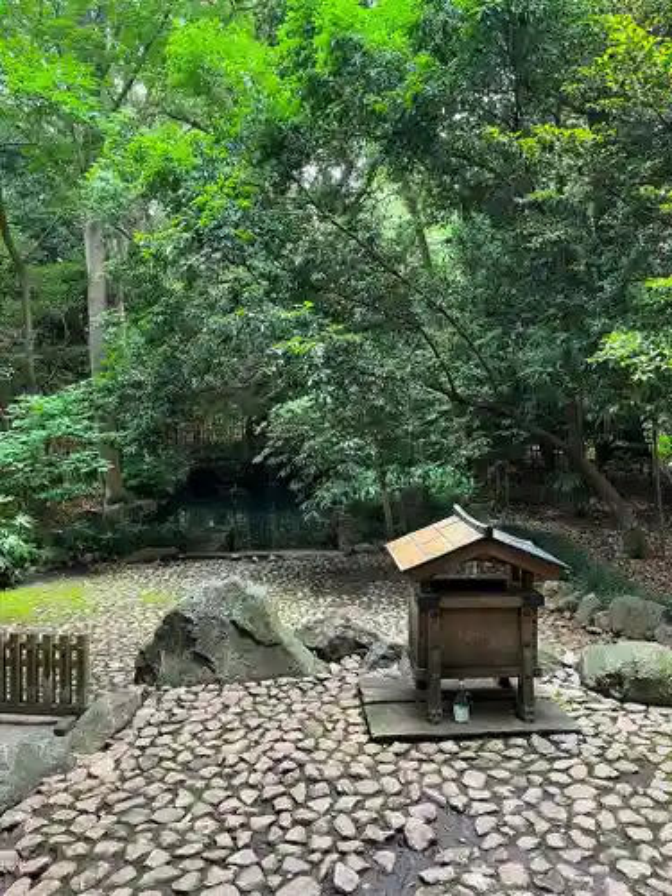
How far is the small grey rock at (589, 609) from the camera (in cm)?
662.5
